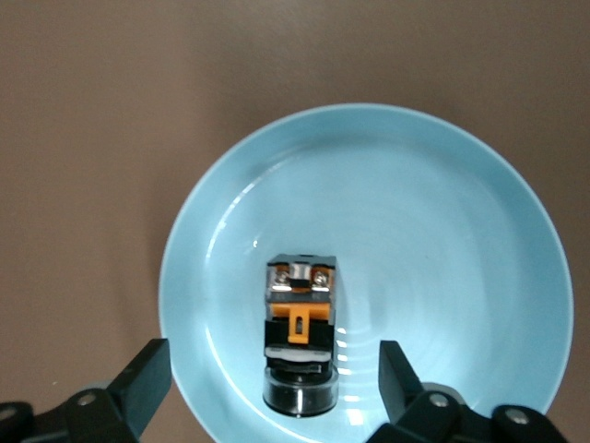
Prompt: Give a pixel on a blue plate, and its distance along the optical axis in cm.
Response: 443,230, 17.2 cm

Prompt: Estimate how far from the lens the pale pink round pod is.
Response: Not in this picture

